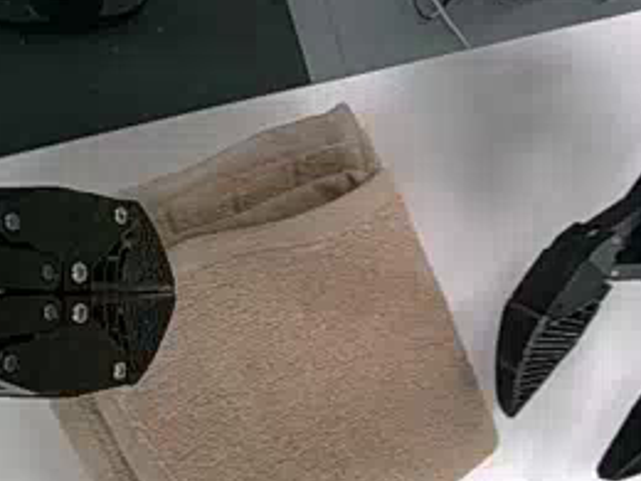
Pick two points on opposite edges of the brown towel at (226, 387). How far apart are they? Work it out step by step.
True span ≈ 17.9 cm
Edge pixels: (79, 451), (439, 295)
Span in the image = √((439 - 79)² + (451 - 295)²) = 392 px
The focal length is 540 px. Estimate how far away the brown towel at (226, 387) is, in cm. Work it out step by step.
Distance = focal length · true span / span in the image = 540 · 17.9 / 392 = 24.7 cm
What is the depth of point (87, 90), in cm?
66.0
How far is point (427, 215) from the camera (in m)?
0.32
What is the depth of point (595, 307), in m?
0.25
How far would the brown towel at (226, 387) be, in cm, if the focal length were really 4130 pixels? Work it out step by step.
Distance = focal length · true span / span in the image = 4130 · 17.9 / 392 = 188.6 cm
